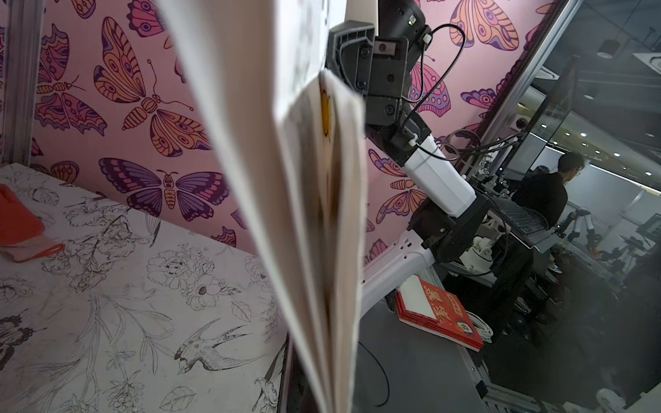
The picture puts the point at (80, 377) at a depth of 0.426 m.
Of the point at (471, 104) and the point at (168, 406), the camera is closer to the point at (168, 406).
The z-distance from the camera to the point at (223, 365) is 0.522 m.
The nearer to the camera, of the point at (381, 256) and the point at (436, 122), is the point at (381, 256).
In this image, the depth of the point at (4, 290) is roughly 0.473 m.
